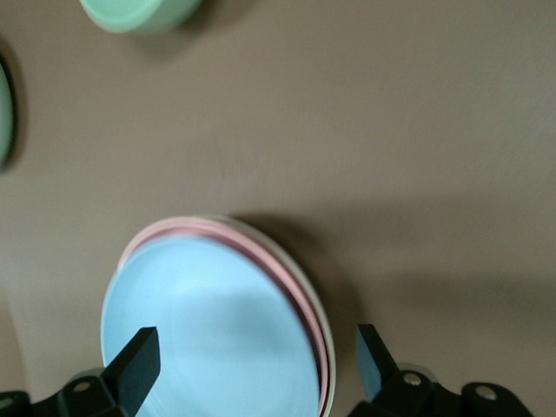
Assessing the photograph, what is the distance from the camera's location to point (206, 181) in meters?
0.286

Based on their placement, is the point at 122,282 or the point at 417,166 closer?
the point at 417,166

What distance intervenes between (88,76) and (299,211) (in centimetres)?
28.3

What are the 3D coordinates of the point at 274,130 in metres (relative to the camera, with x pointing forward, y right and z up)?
(0.247, -0.004, 0.058)

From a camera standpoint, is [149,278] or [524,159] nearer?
[524,159]

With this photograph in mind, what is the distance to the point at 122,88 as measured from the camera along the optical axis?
32.9 cm

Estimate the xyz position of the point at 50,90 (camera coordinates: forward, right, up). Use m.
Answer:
(0.394, -0.271, 0.141)

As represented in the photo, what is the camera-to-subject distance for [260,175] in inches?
10.14

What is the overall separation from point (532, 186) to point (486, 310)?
0.073 meters

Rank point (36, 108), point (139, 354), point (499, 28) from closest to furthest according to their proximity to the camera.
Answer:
point (139, 354), point (499, 28), point (36, 108)

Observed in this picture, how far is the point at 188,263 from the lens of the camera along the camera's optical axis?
0.845 ft

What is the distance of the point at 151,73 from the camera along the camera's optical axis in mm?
307

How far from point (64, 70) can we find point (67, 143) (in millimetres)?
81

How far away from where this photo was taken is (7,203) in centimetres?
48.9

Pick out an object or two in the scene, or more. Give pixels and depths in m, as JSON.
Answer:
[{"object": "blue plate", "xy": [209, 330], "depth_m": 0.270}, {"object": "pink plate", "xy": [201, 228], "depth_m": 0.238}, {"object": "beige plate", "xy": [327, 328], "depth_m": 0.230}]

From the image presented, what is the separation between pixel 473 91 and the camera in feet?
0.598

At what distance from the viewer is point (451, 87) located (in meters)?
0.187

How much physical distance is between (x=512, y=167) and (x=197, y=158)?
8.85 inches
